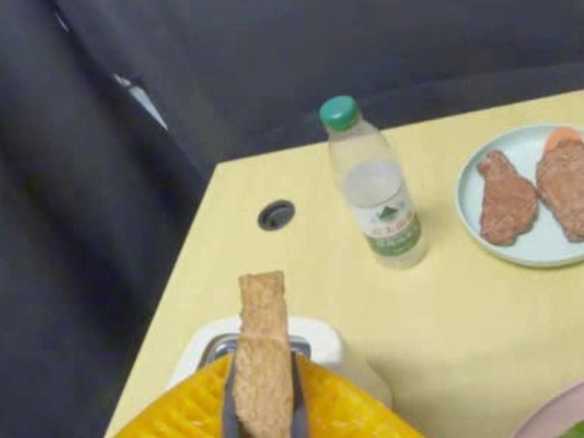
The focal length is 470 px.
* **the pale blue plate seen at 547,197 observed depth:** 46.5 centimeters.
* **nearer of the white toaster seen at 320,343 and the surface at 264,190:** The white toaster seen at 320,343.
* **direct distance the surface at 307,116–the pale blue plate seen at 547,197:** 46.5 centimeters.
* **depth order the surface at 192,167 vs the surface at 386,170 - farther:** The surface at 192,167.
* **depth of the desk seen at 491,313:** 43.0 centimeters.
